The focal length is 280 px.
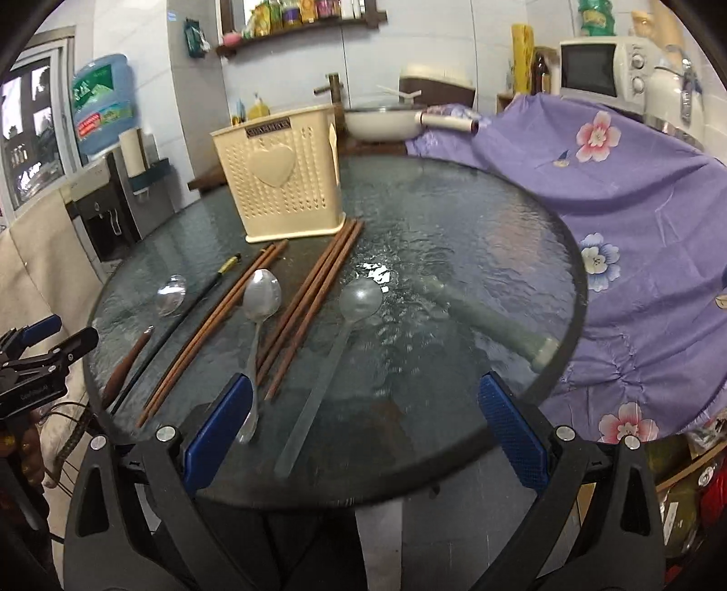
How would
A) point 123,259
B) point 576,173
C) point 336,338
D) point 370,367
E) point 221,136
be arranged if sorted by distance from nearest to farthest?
point 370,367 → point 336,338 → point 221,136 → point 123,259 → point 576,173

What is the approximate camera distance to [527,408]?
77mm

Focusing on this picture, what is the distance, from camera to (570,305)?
0.207 meters

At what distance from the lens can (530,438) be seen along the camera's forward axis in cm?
6.5

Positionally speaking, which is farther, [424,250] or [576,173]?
[576,173]

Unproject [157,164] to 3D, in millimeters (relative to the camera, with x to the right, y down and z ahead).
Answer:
(-737, -462, 721)

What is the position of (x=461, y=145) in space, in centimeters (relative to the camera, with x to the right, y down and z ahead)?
(29.0, -43.5, 70.5)

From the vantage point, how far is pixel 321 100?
104.0 centimetres

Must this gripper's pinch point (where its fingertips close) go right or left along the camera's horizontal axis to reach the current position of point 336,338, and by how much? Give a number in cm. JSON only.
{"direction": "left", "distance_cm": 2.1}

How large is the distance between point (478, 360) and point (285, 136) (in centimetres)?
28.2

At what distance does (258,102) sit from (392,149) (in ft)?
2.399

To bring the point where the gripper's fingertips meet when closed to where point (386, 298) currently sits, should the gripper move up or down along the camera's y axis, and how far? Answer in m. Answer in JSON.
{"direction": "up", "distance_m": 0.033}

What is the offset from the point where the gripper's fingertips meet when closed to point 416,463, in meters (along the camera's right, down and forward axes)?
(0.028, 0.057, 0.002)

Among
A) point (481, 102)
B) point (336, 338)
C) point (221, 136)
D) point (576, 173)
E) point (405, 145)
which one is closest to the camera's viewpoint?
point (336, 338)

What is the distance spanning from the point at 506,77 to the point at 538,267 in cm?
126.5

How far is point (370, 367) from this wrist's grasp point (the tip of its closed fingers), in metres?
0.064

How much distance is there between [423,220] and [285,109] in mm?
1128

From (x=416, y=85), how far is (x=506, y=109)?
0.365 m

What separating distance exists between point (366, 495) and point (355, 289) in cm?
15.8

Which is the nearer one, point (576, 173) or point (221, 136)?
point (221, 136)

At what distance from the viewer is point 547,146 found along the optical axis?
60.7 cm

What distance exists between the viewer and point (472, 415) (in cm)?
15.1

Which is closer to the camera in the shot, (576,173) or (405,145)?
(576,173)

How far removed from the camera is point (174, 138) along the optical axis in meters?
0.770

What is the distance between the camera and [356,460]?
0.139 m

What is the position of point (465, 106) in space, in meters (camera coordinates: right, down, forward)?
(0.393, -0.717, 0.842)

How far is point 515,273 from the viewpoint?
9.90 inches
